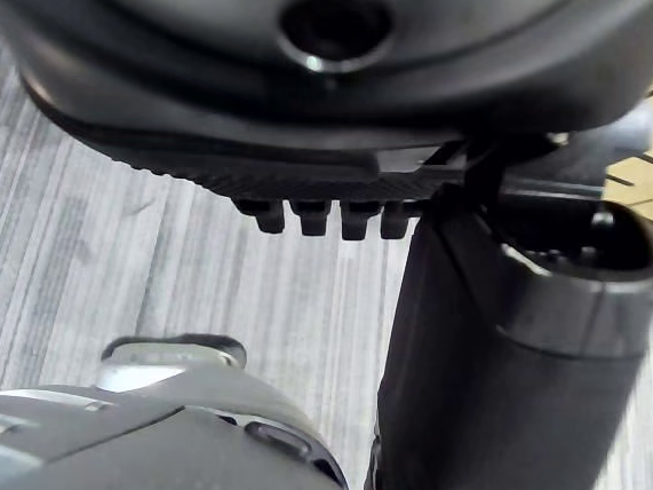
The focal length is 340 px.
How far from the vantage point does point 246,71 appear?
0.048 m

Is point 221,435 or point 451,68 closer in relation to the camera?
point 451,68

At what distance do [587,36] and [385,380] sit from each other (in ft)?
0.225

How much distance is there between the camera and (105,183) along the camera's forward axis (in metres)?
0.574

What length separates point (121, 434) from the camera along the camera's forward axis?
0.116 meters

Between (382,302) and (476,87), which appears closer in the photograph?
(476,87)

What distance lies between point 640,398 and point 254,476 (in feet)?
4.156

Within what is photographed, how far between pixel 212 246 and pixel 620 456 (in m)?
1.170

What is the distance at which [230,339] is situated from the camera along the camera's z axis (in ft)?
1.933

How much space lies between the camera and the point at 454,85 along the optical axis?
0.148 feet

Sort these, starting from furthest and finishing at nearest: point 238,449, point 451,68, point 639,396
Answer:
point 639,396
point 238,449
point 451,68

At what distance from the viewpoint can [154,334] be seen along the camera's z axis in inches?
22.12

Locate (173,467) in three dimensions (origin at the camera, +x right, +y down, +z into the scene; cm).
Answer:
(-4.7, 6.9, 10.4)

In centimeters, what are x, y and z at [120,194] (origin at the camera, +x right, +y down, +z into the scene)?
(-34.0, -8.3, 57.8)

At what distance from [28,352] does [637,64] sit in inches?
27.59

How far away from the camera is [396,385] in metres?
0.068

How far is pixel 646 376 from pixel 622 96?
1.309 m

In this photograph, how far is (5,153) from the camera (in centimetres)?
54.2

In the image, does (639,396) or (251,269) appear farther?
(639,396)

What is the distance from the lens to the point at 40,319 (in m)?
0.523

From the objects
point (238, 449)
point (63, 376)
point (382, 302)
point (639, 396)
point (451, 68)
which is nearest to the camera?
point (451, 68)

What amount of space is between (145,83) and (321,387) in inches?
25.49

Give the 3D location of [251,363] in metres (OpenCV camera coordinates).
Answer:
(-0.133, 0.210, 0.596)
